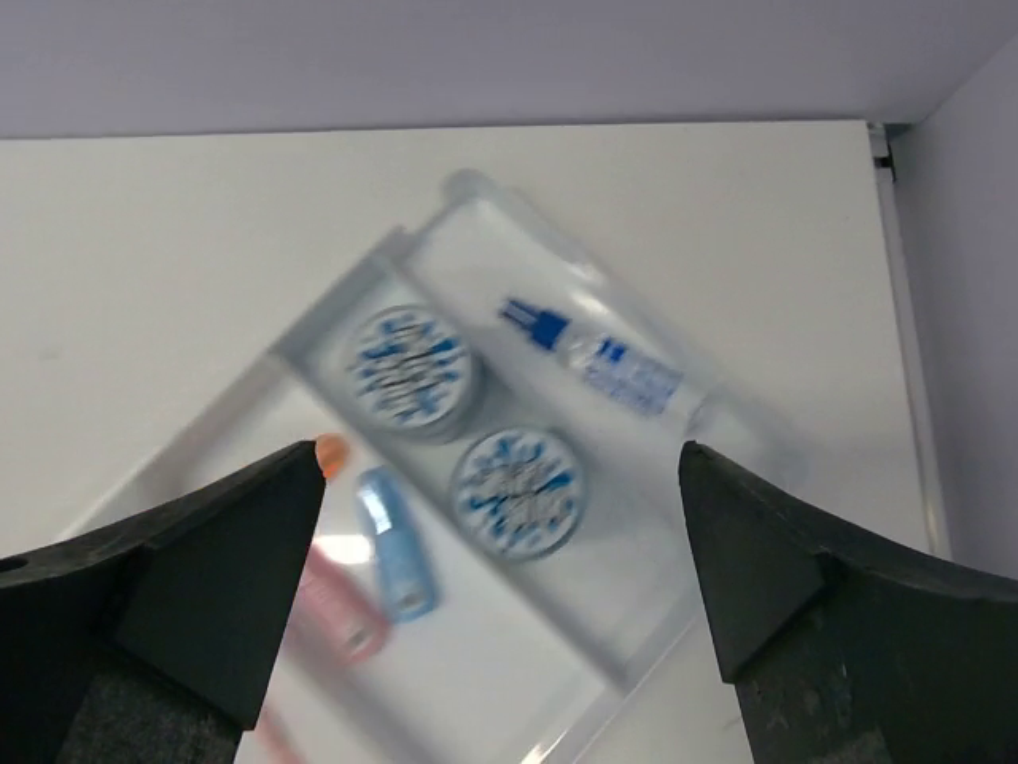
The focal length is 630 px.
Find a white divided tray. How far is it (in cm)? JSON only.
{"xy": [532, 651], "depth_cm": 34.4}
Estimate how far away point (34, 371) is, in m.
0.378
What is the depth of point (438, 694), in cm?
34.0
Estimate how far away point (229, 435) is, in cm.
36.5
